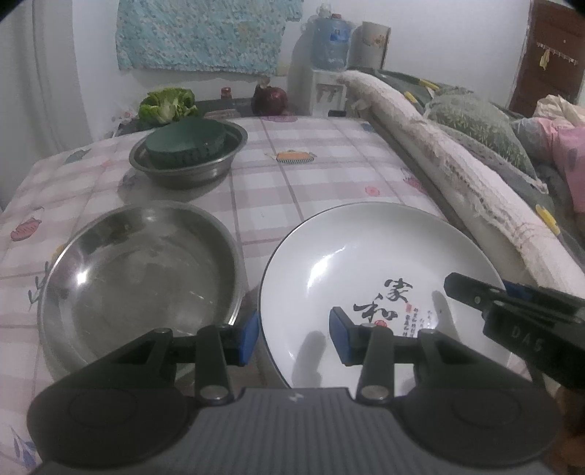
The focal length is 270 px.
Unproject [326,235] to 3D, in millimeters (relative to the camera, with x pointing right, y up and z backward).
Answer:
(24, 10, -205)

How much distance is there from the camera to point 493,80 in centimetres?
180.2

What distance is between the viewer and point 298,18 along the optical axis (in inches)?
56.56

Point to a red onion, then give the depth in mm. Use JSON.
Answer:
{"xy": [271, 99], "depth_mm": 610}

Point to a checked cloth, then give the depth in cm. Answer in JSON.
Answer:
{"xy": [311, 175], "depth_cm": 37.8}

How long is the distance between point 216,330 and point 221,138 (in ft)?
0.975

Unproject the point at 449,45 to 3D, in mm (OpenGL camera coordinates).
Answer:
(1331, 1757, -1574)

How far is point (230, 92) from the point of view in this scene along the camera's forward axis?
1787 millimetres

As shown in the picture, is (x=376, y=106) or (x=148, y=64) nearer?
(x=376, y=106)

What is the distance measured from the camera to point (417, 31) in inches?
58.77

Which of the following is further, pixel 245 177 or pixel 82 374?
pixel 245 177

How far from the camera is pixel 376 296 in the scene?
190 millimetres

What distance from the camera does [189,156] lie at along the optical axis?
0.301m

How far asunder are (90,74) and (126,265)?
70.45 inches

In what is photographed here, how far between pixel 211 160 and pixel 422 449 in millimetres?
343

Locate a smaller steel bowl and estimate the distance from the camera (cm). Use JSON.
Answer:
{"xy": [191, 177], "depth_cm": 31.2}

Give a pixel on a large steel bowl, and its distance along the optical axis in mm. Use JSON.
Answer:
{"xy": [139, 270], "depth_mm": 237}

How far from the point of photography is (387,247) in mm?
212

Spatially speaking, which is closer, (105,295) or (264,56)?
(105,295)

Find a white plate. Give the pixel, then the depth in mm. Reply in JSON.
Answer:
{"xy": [369, 263], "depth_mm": 205}

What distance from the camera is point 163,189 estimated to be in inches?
13.12

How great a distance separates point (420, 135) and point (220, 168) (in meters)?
0.367

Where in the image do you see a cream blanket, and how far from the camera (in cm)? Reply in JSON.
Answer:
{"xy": [457, 175], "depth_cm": 36.8}
